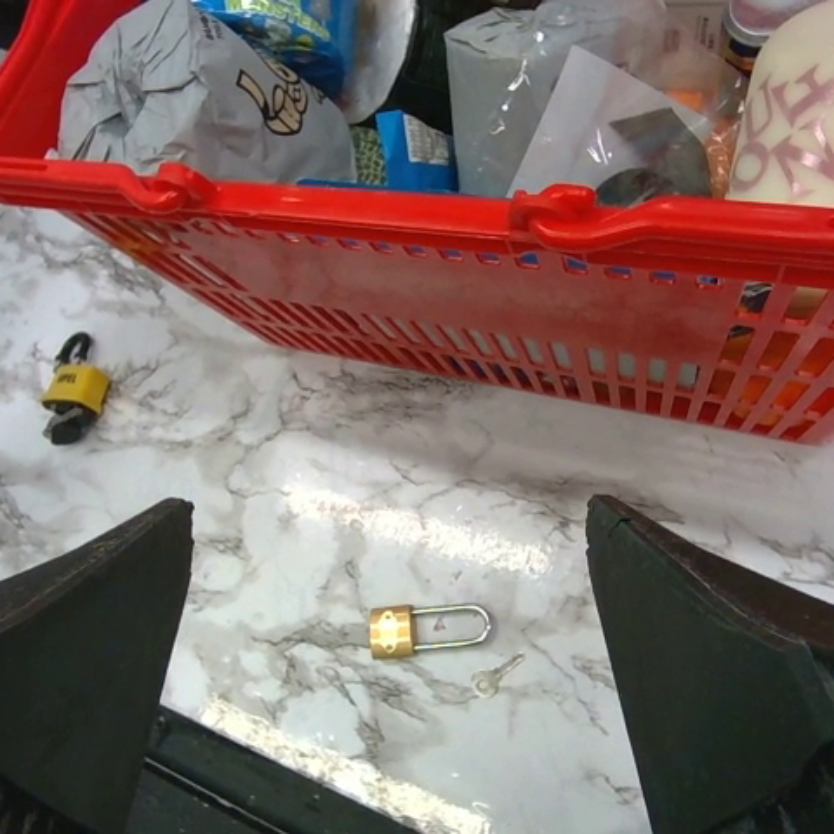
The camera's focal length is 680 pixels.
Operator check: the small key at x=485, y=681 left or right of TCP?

I'd say right.

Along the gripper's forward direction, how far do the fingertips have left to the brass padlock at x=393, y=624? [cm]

8.8 cm along the approach axis.

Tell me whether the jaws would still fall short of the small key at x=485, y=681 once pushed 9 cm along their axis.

No.

